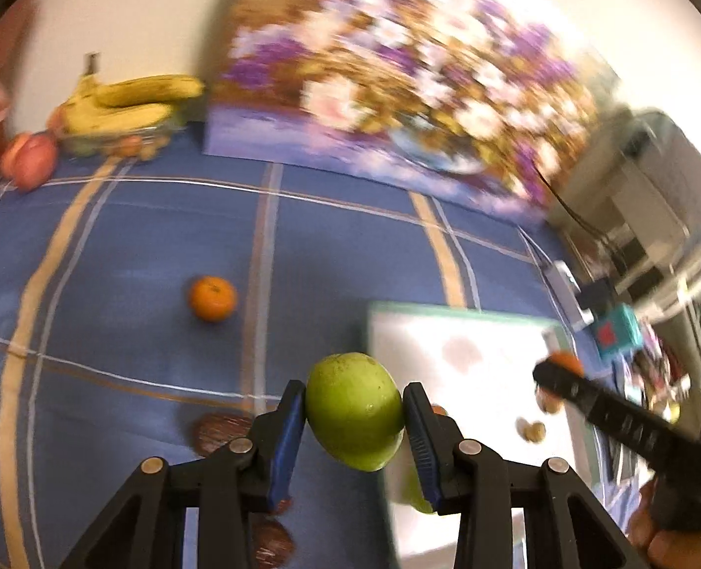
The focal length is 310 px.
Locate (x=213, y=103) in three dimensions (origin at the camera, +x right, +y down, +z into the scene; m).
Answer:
(-0.165, -0.224, 0.294)

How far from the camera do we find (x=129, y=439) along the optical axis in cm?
15.0

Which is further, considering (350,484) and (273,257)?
(273,257)

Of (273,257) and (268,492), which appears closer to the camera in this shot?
(268,492)

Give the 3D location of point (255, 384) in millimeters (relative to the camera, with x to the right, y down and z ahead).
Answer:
(-71, 74, 210)

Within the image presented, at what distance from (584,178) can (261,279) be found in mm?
704

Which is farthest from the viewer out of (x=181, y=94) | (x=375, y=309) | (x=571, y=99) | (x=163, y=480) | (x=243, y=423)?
(x=571, y=99)

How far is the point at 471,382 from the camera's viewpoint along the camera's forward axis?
0.894 ft

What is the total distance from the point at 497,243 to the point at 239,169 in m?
0.386

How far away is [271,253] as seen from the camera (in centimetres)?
27.9

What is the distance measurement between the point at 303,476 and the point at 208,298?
0.148 meters

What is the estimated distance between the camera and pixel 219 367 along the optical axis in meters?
0.207

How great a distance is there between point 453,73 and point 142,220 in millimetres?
404

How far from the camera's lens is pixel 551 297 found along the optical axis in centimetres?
42.3

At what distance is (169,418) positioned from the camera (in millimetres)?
171

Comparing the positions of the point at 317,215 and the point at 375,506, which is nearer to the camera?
the point at 375,506

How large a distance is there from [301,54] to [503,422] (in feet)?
1.507

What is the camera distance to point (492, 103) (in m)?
0.340

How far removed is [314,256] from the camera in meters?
0.294

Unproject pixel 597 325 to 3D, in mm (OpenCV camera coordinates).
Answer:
(451, 64, 416)

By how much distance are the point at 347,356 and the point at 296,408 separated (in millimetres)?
28

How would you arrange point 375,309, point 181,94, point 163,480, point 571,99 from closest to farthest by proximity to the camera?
point 163,480, point 375,309, point 181,94, point 571,99

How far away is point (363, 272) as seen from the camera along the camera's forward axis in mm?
303
